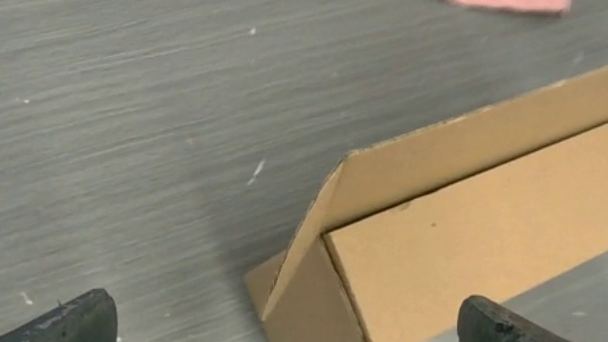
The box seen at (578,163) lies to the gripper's right.
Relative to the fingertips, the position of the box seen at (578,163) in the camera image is higher.
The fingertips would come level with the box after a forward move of 13 centimeters.
